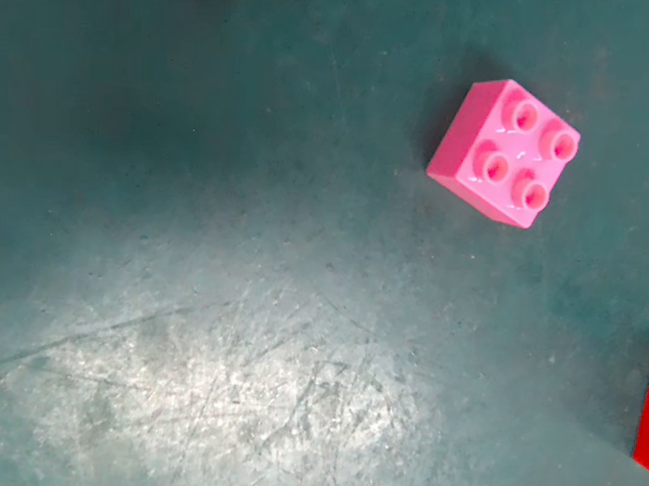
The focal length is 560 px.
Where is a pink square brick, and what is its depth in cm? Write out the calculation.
Position in the image: (507, 150)
Endpoints: (453, 121), (556, 181)
Apparent size = sqrt((556 - 453)**2 + (181 - 121)**2) = 119 px
Real size ~ 3.5 cm
Distance from the camera = focal length * real size / apparent size = 560 * 3.5 / 119 = 16.5 cm
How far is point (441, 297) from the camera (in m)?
0.191
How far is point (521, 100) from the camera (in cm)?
15.9
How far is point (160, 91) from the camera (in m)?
0.158
